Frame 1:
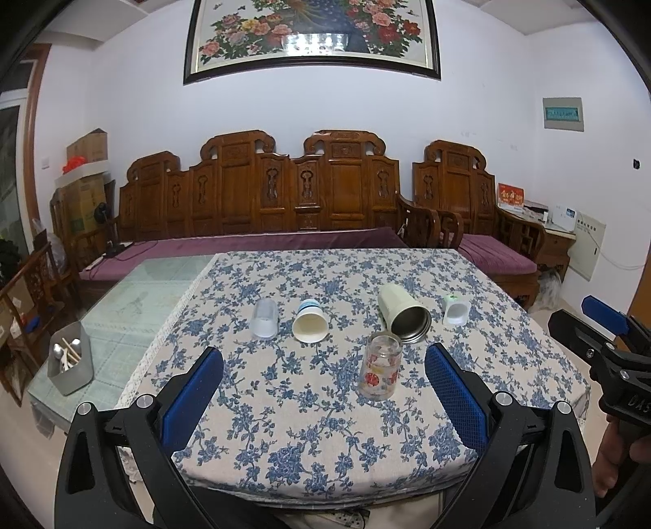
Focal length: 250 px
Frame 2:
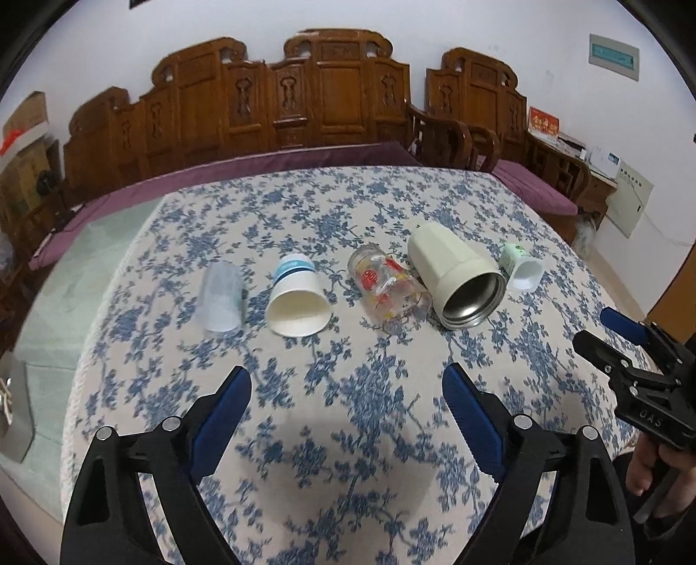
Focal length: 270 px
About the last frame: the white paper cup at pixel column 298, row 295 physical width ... 6.4 centimetres
